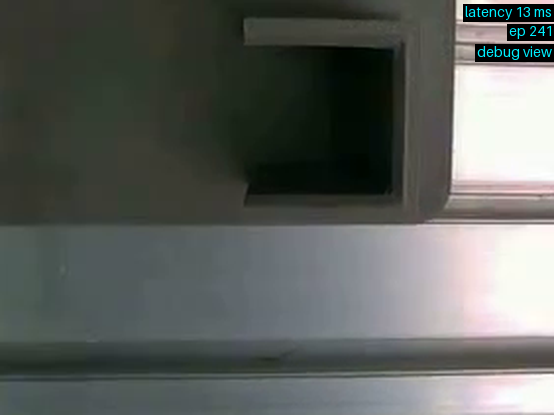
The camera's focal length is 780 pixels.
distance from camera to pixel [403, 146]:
14.3 cm
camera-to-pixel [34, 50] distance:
18.0 cm
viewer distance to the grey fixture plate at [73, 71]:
18.1 cm
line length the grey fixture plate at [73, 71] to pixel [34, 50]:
1.0 cm
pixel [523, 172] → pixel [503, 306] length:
3.5 cm
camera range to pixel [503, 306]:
19.5 cm
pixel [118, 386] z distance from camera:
20.1 cm
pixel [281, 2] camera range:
17.7 cm
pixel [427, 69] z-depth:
17.9 cm
